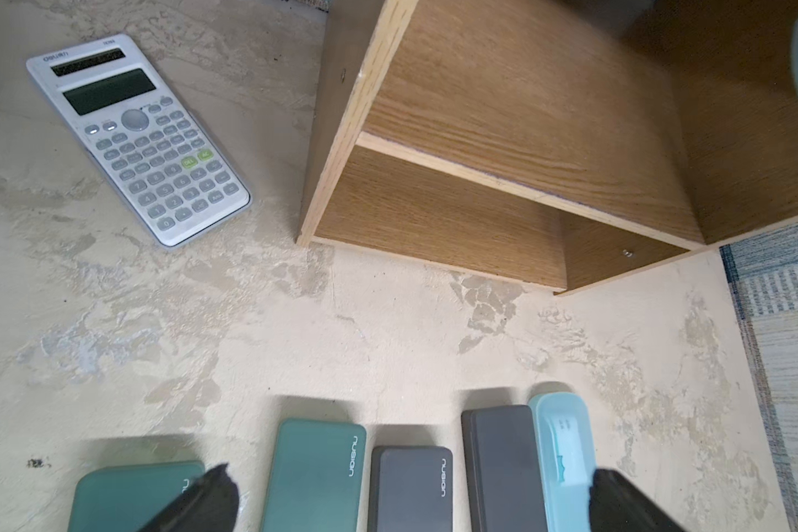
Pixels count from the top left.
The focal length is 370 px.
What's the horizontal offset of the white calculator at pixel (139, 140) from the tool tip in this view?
Maybe 8.6 in to the left.

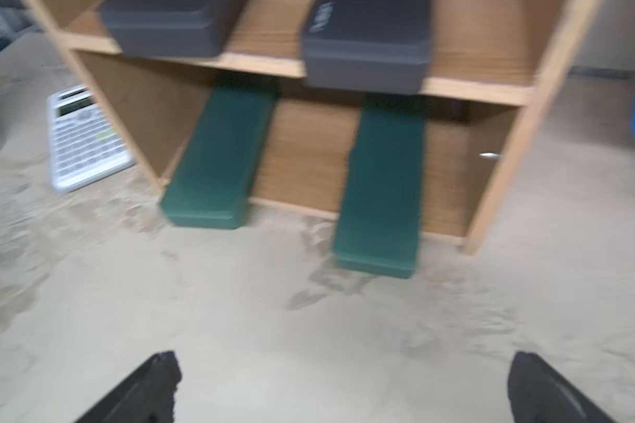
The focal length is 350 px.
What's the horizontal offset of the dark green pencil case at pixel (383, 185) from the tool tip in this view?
Maybe 1.3 in to the right.

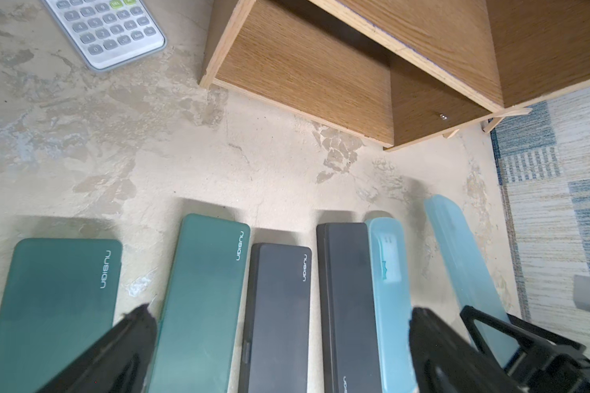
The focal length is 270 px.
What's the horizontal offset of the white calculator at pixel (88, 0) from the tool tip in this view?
Maybe 7.4 in to the left.

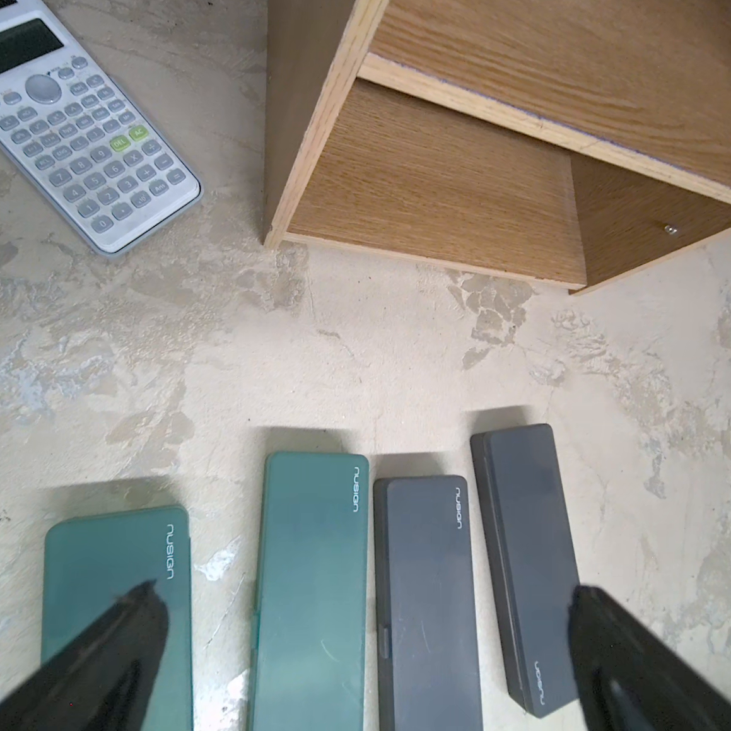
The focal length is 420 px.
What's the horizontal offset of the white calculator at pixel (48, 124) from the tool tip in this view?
Maybe 7.7 in to the left.

